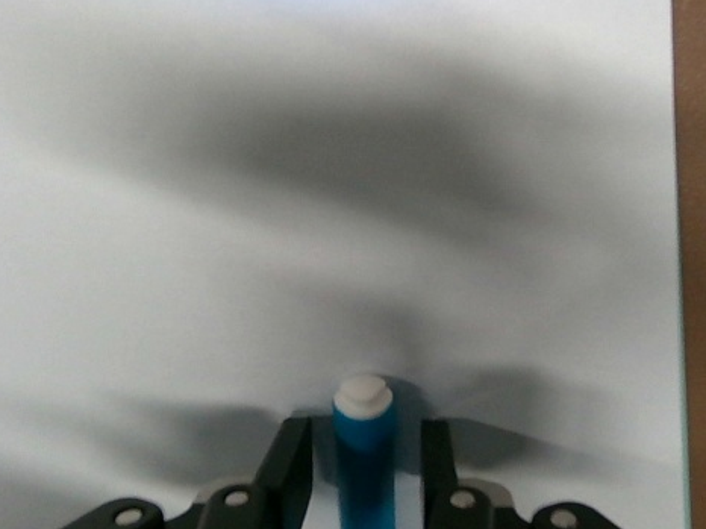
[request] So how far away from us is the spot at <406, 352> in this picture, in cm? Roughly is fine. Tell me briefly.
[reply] Relative to the camera, the spot at <406, 352> sits at a depth of 16 centimeters.
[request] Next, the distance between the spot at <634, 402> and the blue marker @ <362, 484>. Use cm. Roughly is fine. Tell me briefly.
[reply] The estimated distance from the blue marker @ <362, 484> to the spot at <634, 402> is 8 centimeters.
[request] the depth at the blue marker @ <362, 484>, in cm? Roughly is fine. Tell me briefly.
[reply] From where the picture was taken, the blue marker @ <362, 484> is about 15 centimeters away.
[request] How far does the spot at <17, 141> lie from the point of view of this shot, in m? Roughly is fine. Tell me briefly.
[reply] Looking through the camera, the spot at <17, 141> is about 0.15 meters away.
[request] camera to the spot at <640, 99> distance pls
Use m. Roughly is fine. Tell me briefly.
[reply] Looking through the camera, the spot at <640, 99> is about 0.13 meters away.
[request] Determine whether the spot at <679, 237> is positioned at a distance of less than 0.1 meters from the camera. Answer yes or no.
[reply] no
